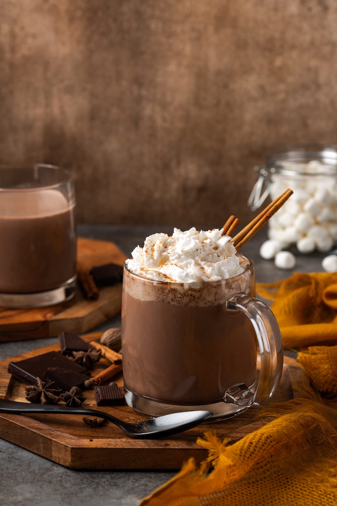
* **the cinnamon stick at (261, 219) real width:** 0.3 inches
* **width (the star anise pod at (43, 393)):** 0.9 inches
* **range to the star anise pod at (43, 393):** 24.0 inches
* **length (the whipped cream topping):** 2.8 inches
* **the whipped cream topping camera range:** 22.6 inches
